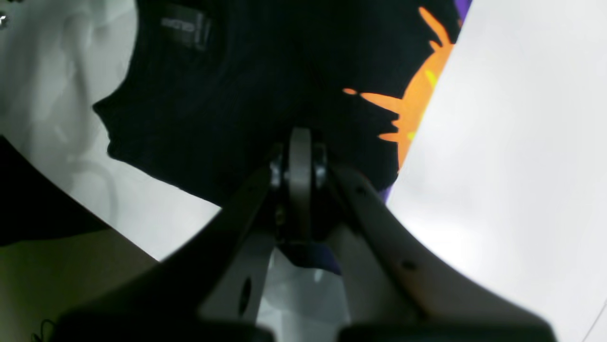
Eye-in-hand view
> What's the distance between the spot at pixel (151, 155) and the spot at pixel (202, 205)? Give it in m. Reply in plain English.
Taking depth into account, the spot at pixel (151, 155) and the spot at pixel (202, 205) are 0.061 m apart.
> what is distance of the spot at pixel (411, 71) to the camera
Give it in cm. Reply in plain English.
Relative to the camera, the spot at pixel (411, 71) sits at a depth of 16.4 cm.
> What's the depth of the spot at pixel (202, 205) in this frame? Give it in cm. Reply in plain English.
The spot at pixel (202, 205) is at a depth of 21.4 cm.
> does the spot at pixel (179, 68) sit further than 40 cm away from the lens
No.
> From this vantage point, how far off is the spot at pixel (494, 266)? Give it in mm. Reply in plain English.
Relative to the camera, the spot at pixel (494, 266) sits at a depth of 160 mm.
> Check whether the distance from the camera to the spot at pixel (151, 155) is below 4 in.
No.
